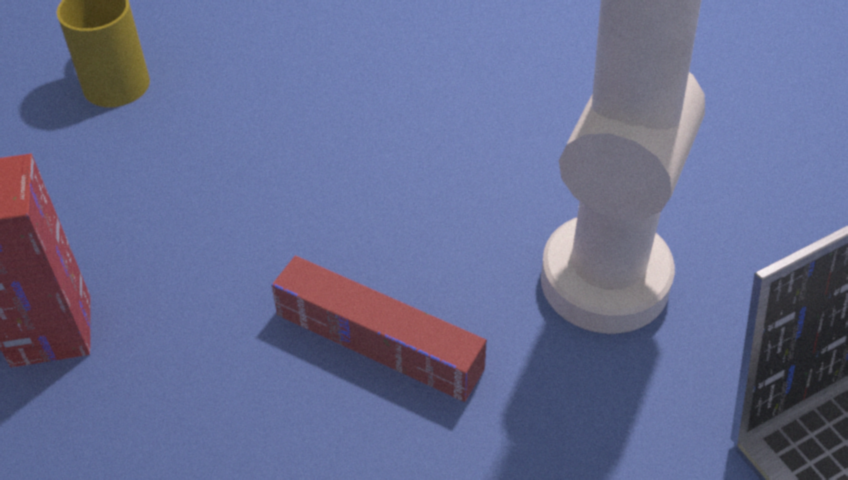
(1) Find which of the box at <37, 273> and point <90, 108> lies farther from the camera.
Solution: point <90, 108>
(2) How far is point <710, 81> from where the picture was taken?
Solution: 117.5 centimeters
(3) Please compare point <166, 72> and point <661, 417> and say which is nearer to the camera.
Solution: point <661, 417>
